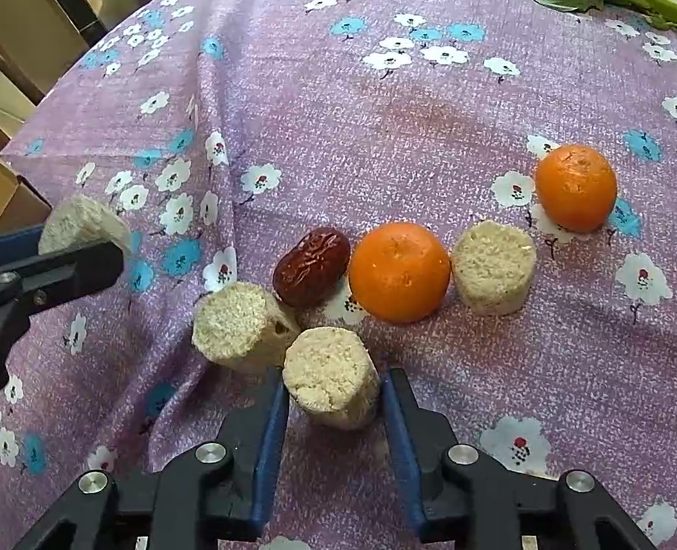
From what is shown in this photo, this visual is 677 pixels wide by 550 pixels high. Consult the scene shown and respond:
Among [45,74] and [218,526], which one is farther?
[45,74]

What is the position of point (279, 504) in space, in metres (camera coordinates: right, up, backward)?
(-0.020, -0.077, -0.116)

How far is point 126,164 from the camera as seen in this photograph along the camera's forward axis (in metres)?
0.22

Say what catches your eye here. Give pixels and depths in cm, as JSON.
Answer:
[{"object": "red date", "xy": [312, 266], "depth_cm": 13.6}]

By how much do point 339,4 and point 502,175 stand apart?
203mm

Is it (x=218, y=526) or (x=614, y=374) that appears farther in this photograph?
(x=614, y=374)

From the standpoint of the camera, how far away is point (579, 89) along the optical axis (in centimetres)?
16.9

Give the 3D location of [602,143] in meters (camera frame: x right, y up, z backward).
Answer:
(0.128, 0.064, -0.153)

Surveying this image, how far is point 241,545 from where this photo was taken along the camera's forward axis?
4.37 inches

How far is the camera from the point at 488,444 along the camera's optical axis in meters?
0.12

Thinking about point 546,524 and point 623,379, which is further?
point 623,379

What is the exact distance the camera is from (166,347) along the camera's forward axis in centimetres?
14.0

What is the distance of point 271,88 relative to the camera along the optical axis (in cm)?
21.7

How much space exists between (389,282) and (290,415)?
0.191 ft

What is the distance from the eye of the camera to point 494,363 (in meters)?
0.12

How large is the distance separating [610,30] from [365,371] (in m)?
0.28

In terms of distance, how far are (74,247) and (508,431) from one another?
15.9cm

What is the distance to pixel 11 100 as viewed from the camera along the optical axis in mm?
1304
